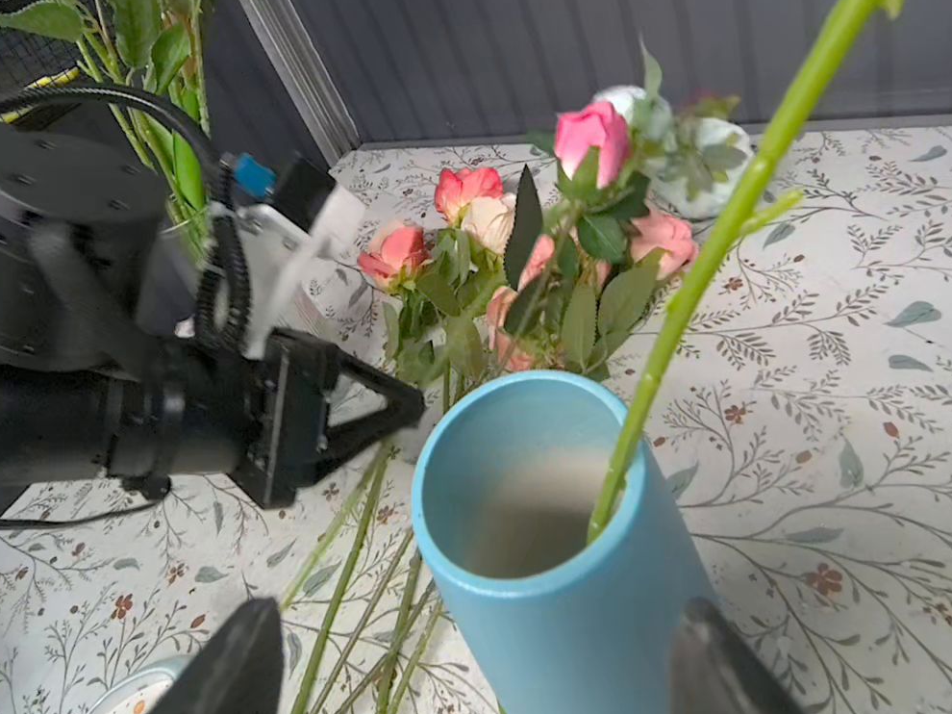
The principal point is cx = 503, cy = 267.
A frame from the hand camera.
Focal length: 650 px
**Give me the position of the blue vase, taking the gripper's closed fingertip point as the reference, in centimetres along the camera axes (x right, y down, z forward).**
2.3, 3.6, 6.9

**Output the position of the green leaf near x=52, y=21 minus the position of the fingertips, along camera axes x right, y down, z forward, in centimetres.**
-23.8, -17.9, 27.0

